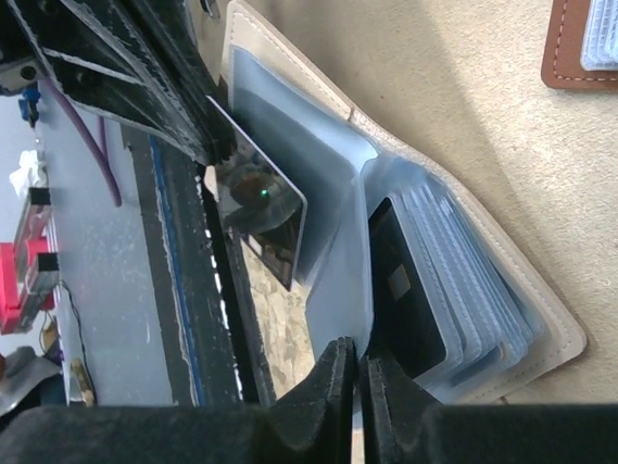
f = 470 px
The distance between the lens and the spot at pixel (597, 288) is 12.5 cm.
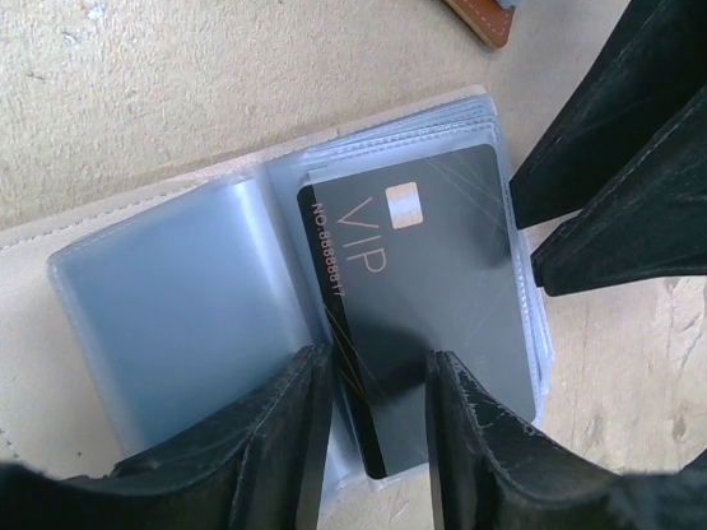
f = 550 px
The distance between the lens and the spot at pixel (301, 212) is 13.9 cm.
